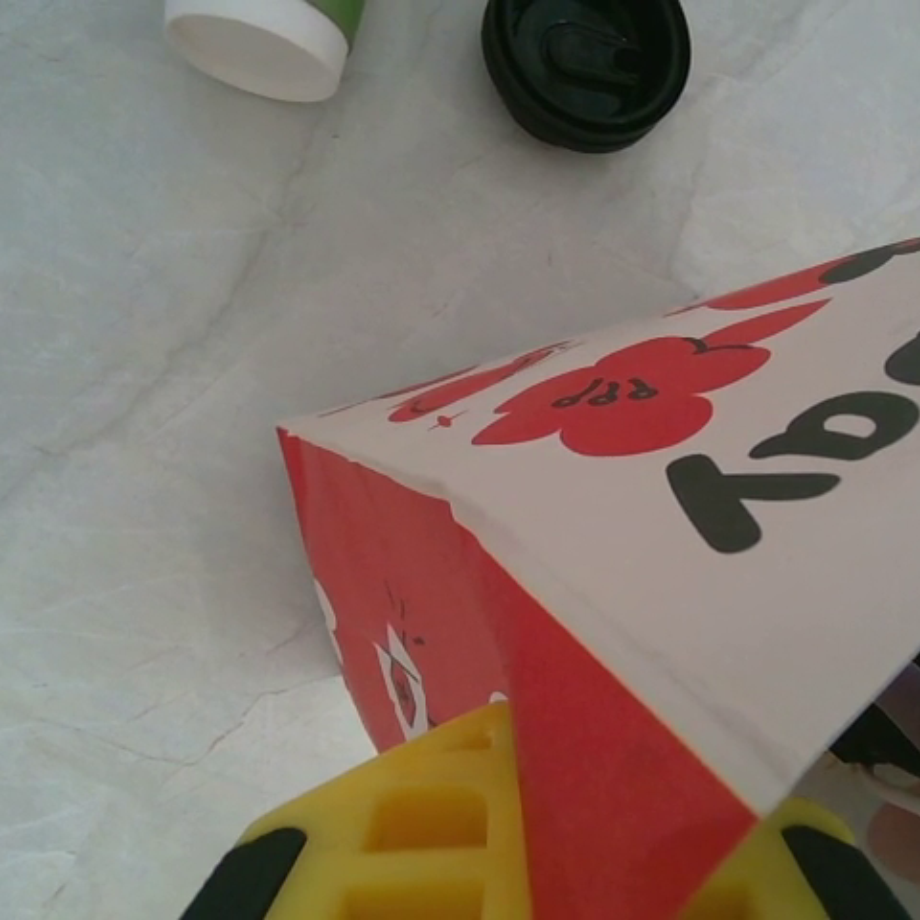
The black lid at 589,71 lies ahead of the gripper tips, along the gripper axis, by 30.4 cm.
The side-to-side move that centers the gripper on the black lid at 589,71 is 2.3 cm right.
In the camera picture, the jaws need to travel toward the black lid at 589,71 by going up.
